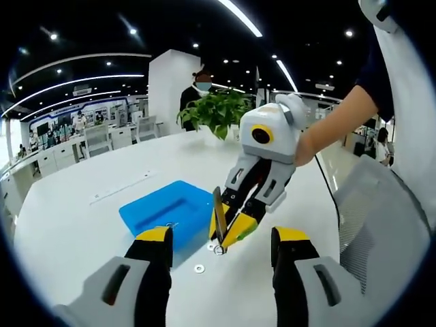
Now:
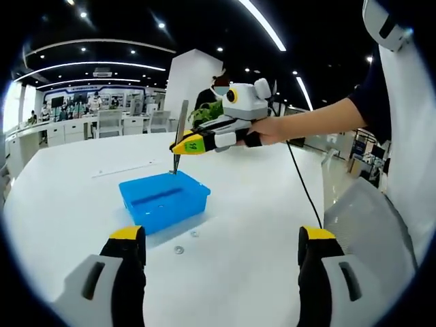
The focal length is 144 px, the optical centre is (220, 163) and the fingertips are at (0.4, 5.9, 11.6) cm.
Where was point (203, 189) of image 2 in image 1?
[206, 195]
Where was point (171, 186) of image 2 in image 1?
[173, 199]
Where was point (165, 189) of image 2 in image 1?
[168, 203]
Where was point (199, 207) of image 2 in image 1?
[208, 217]
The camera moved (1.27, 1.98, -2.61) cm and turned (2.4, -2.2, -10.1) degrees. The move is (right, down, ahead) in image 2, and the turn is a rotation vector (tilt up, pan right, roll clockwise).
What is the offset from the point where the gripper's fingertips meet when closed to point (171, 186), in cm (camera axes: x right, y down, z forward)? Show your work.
In image 1: (173, 199)
Lens distortion: small
Without the rotation = (173, 199) rotated by (-2.4, 2.2, 10.1) degrees = (173, 197)
Shift in y = 197 − 186 = 11 px
Pixels from centre = 197 − 163 = 34 px
Depth = (focal length × move down − pixels from centre × move ahead) / shift = (144 × 1.98 − 34 × (-2.61)) / 11 = (285.12 − (-88.74)) / 11 = 373.86 / 11 = 34.0 cm
Right of the camera ≈ -12.3 cm
Down from the camera ≈ 5.6 cm
Offset = (right, down, depth) − fingertips = (-12.3, 5.6, 34.0) − (0.4, 5.9, 11.6) = (-12.7, -0.3, 22.4) cm
Between the fingers? no
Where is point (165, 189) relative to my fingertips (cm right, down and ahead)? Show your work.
In image 1: (168, 203)
Lens distortion: small
Without the rotation = (168, 203) rotated by (-2.4, 2.2, 10.1) degrees = (167, 200)
Shift in y = 200 − 189 = 11 px
Pixels from centre = 200 − 163 = 37 px
Depth = (focal length × move down − pixels from centre × move ahead) / shift = (144 × 1.98 − 37 × (-2.61)) / 11 = (285.12 − (-96.57)) / 11 = 381.69 / 11 = 34.7 cm
Right of the camera ≈ -14.1 cm
Down from the camera ≈ 6.5 cm
Offset = (right, down, depth) − fingertips = (-14.1, 6.5, 34.7) − (0.4, 5.9, 11.6) = (-14.5, 0.6, 23.1) cm
Between the fingers? no
